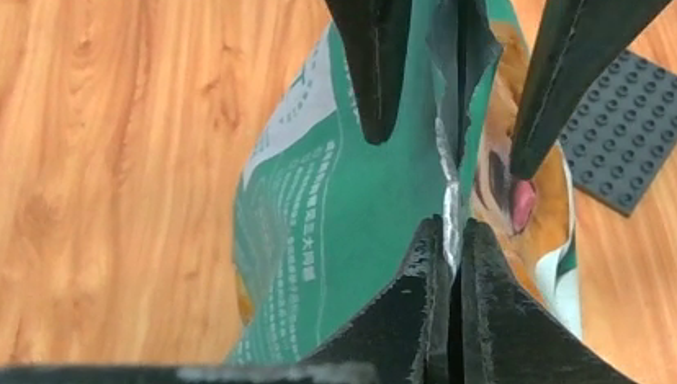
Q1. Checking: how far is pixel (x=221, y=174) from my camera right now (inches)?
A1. Approximately 22.1 inches

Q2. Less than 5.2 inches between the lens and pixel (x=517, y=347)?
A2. Yes

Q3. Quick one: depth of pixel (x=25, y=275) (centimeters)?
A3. Approximately 55.0 centimeters

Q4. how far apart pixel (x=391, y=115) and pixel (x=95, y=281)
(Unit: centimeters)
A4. Approximately 42.6 centimeters

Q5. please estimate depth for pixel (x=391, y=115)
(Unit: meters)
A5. Approximately 0.160 meters

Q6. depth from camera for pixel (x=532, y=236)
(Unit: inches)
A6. Approximately 11.4 inches

